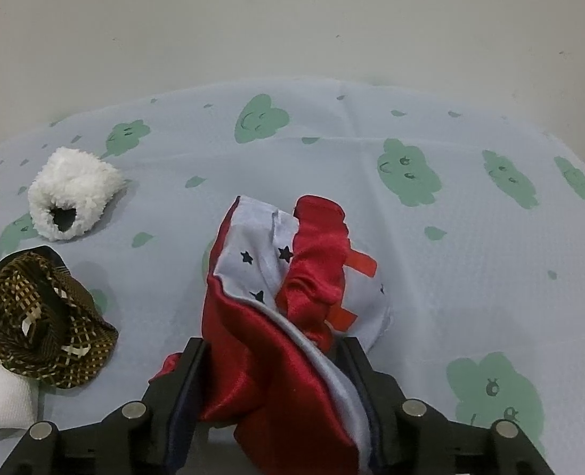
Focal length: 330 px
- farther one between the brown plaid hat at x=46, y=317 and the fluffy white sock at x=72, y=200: fluffy white sock
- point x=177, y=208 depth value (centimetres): 19.2
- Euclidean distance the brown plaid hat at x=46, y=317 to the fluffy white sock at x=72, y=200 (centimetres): 9.0
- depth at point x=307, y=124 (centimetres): 25.4
